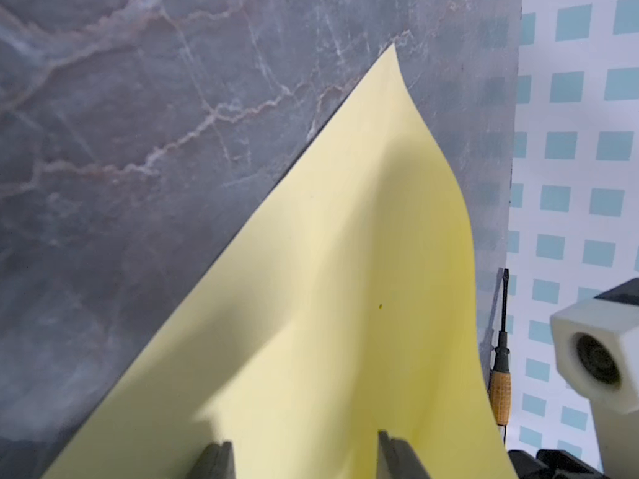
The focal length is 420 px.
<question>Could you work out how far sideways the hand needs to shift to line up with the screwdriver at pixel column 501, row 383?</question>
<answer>From here, 22.4 centimeters right.</answer>
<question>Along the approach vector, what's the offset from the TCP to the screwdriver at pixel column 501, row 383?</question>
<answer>27.5 centimeters more.</answer>
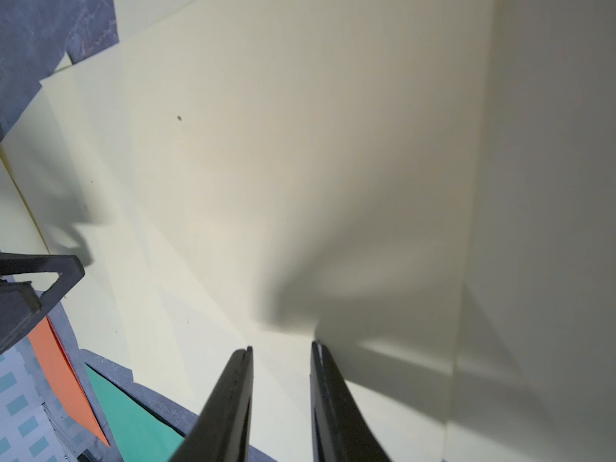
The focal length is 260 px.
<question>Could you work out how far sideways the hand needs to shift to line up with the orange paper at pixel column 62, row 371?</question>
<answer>From here, 29.8 centimeters left.</answer>
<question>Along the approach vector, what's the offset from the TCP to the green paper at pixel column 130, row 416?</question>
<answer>8.4 centimeters more.</answer>
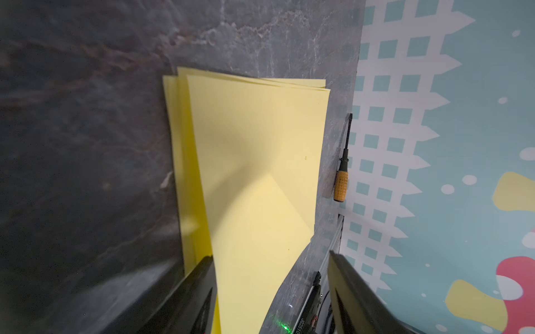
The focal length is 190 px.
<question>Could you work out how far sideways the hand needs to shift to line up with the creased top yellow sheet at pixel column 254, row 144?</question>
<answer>From here, 1.0 centimeters left.</answer>
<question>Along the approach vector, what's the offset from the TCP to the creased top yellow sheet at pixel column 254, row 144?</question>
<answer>5.1 centimeters more.</answer>
